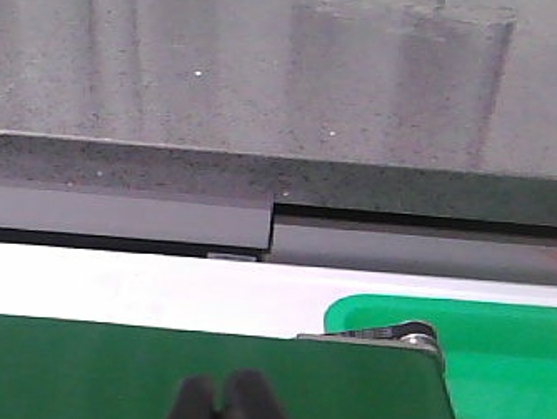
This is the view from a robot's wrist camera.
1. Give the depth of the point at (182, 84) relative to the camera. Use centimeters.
70.6 cm
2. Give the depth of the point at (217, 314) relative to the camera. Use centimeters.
57.2 cm
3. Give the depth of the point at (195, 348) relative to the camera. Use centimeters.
42.3 cm
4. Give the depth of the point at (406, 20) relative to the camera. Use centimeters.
95.9 cm
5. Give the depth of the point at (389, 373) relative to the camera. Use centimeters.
42.2 cm
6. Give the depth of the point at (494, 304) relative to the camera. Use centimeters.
56.0 cm
